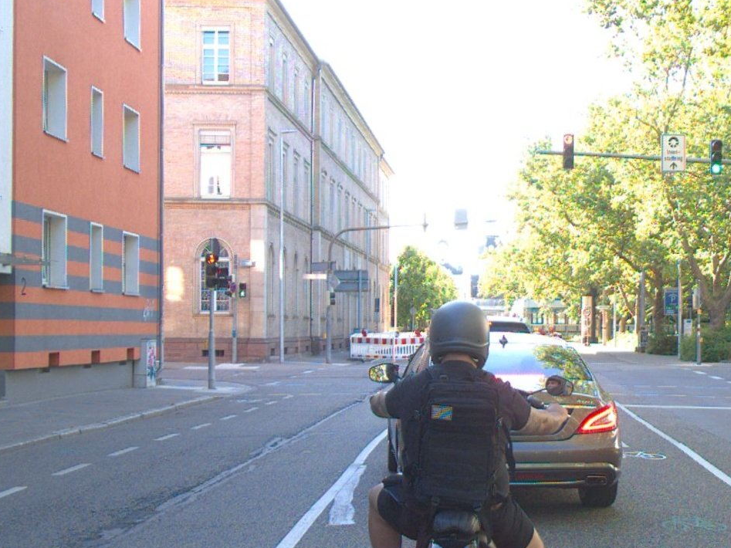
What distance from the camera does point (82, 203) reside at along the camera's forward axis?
26247 millimetres

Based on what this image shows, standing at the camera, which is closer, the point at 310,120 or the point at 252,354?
the point at 252,354

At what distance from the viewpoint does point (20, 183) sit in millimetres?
22956

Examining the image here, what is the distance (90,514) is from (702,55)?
16308mm

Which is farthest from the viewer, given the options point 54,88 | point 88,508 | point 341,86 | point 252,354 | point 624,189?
point 341,86

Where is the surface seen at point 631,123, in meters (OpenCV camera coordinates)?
(11.32, -6.15, 52.40)

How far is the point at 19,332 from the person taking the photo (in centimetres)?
2286

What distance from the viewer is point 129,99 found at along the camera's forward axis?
97.1ft

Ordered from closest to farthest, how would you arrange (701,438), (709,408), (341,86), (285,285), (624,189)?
(701,438)
(709,408)
(285,285)
(624,189)
(341,86)

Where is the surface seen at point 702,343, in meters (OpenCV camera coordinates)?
(14.98, 2.96, 54.19)

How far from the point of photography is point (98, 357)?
27484mm

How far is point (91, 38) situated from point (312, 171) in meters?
34.6

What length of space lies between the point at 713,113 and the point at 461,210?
435 inches

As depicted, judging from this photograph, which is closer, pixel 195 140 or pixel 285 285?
pixel 195 140

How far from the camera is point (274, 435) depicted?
59.7 feet

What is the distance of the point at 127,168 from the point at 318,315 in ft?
106

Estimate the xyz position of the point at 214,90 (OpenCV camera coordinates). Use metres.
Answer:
(-5.76, -6.72, 49.41)

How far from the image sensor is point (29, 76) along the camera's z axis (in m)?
23.4

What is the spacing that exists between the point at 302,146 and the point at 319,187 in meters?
3.24

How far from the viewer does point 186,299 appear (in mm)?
49334

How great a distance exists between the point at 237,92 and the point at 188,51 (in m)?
2.40

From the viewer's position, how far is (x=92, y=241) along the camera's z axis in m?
26.8

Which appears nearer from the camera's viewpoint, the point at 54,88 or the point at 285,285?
the point at 54,88
